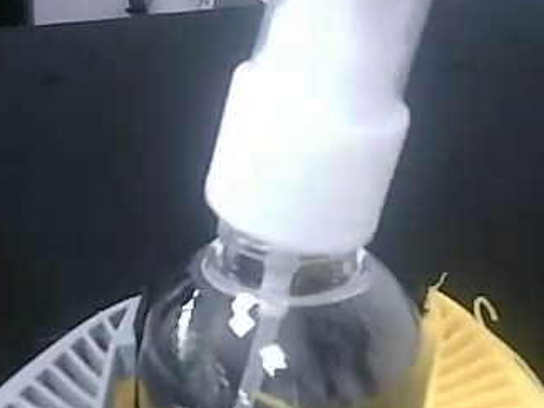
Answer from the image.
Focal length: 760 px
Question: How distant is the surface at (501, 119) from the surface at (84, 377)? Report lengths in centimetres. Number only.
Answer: 41.6

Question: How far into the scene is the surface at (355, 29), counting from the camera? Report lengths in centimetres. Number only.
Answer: 9.3

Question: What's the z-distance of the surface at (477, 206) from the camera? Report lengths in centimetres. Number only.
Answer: 39.1

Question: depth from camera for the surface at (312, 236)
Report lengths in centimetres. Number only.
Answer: 10.1

